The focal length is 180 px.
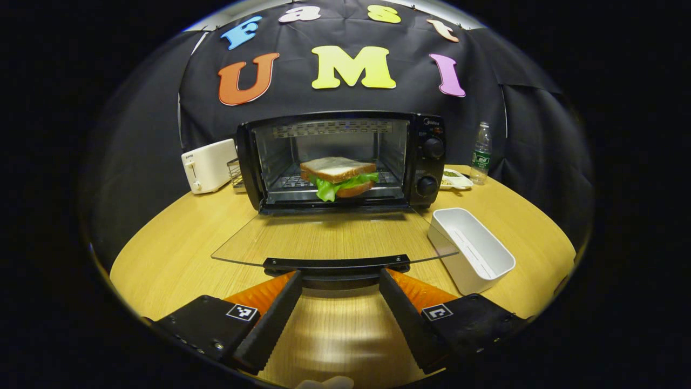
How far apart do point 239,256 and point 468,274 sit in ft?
1.011

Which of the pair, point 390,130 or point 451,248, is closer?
point 451,248

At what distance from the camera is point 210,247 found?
0.748ft

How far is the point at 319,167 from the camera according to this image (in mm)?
295

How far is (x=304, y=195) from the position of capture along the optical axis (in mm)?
312

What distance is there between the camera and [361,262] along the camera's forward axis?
0.493 feet

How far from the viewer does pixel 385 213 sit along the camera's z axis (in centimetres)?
32.3

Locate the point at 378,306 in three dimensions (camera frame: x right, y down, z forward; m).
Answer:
(0.037, 0.130, 0.149)

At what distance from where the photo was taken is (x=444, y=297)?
8.2 centimetres

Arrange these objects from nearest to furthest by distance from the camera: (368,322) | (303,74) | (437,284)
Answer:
(368,322)
(437,284)
(303,74)

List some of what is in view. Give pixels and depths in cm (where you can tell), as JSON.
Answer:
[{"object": "round wooden table", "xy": [178, 254]}, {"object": "bottle", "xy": [480, 154], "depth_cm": 37.5}, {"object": "oven", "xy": [345, 159], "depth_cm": 34.2}, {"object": "white tray", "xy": [475, 249], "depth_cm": 19.6}]

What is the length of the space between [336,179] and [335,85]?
0.569 m

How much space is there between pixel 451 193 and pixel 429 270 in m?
0.286

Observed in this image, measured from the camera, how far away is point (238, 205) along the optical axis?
14.55 inches

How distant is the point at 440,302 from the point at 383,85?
0.781m

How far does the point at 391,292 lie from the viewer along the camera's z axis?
11.0cm

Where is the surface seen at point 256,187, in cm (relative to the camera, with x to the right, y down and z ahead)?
(-15.7, -2.6, 28.4)
